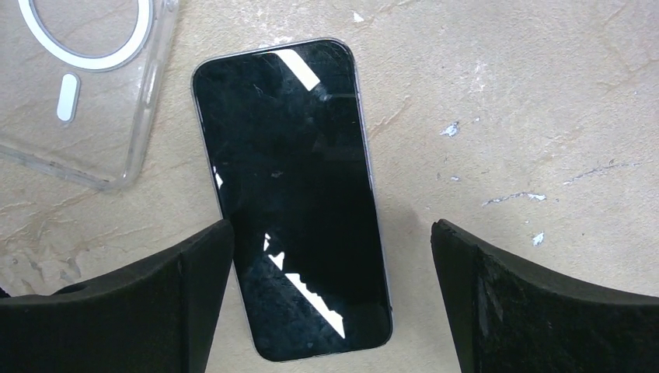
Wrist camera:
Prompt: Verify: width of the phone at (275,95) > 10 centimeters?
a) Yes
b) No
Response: b)

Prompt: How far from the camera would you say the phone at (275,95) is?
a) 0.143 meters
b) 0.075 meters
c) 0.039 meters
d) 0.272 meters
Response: a)

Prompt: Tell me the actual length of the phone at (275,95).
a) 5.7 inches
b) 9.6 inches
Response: a)

